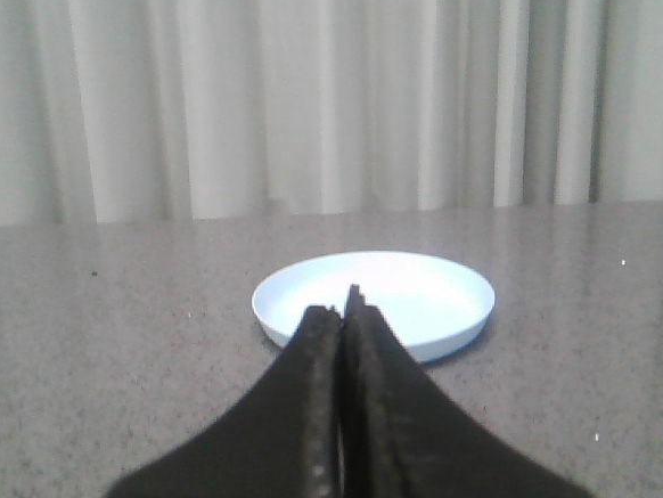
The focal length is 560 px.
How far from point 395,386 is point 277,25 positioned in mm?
700

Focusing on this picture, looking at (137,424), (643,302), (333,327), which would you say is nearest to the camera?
(333,327)

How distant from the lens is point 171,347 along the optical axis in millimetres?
407

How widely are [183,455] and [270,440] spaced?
10 mm

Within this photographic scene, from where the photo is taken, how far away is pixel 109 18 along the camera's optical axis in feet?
2.27

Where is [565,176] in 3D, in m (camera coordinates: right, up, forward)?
(0.322, 0.100, 0.761)

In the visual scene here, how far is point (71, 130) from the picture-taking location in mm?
749

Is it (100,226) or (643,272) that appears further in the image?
(100,226)

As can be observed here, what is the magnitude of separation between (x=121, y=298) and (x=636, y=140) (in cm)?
67.6

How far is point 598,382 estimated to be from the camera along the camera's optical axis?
1.100 ft

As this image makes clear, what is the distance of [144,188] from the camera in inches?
30.22

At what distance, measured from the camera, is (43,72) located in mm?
732

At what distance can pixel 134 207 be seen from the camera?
2.527ft

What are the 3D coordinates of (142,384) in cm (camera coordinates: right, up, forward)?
(-11.8, -8.4, 35.9)

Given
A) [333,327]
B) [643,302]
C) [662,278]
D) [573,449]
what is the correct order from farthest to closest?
[662,278] > [643,302] > [573,449] > [333,327]

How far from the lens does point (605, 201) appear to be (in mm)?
786

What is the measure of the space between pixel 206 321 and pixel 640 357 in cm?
30.8

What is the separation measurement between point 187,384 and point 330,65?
1.568ft

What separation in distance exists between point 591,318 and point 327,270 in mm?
218

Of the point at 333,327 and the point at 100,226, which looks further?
the point at 100,226

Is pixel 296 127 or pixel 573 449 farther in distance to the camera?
pixel 296 127

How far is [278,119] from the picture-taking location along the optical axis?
745 mm

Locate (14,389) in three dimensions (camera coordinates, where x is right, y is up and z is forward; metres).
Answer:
(-0.198, -0.087, 0.363)
